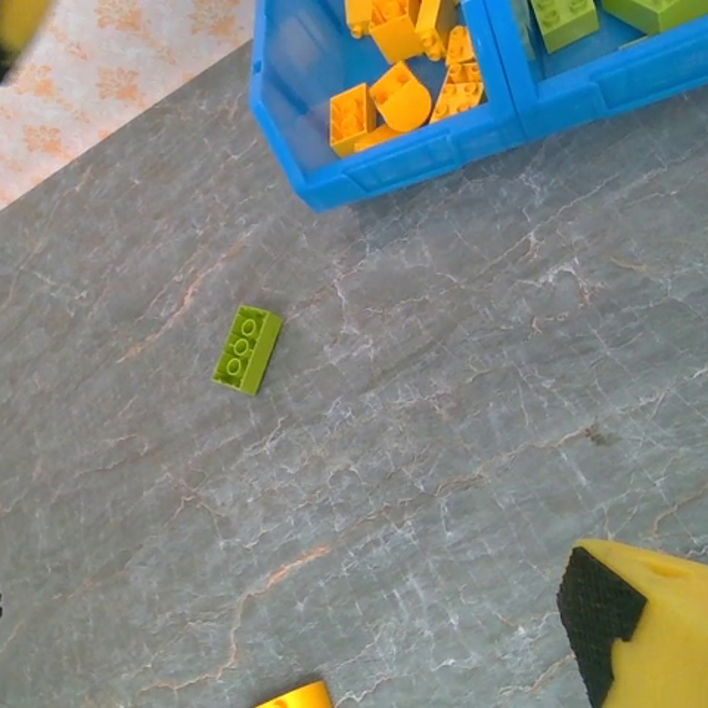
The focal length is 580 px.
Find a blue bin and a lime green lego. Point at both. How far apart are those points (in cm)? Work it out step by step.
Blue bin: at (307, 58), depth ≈ 44.0 cm
Lime green lego: at (255, 331), depth ≈ 44.0 cm
Gap in the image plane ≈ 21.3 cm
Depth gap = 44.0 - 44.0 = 0.0 cm
Distance = √(gap in the image plane² + depth gap²) = √(21.3² + 0.0²) = 21.3 cm
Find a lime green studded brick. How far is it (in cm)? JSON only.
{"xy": [567, 25], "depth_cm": 36.7}
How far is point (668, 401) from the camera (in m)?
0.292
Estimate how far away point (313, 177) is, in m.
0.403
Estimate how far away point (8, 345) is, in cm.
69.5
